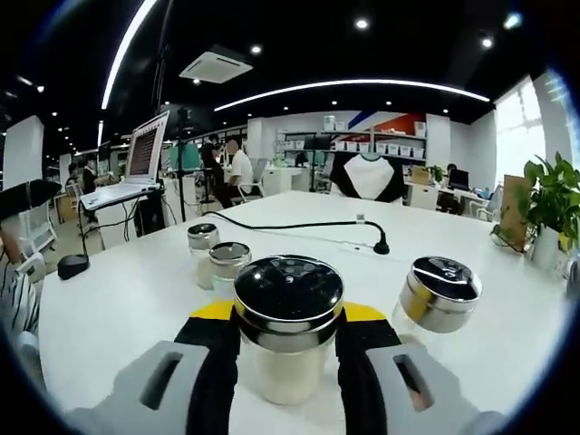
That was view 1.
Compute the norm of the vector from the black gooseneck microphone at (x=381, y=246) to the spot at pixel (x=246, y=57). 326cm
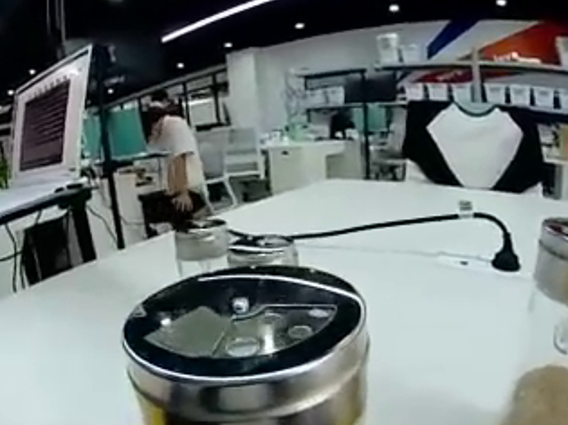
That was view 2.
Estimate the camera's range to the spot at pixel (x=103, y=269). 48cm
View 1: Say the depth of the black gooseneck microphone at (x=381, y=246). 36cm
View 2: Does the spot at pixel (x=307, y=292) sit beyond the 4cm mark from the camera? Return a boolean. true
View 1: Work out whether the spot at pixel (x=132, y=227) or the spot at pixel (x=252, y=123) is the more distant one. the spot at pixel (x=252, y=123)
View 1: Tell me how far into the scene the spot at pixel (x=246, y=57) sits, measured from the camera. 218cm
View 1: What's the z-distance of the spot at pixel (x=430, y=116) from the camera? 325cm
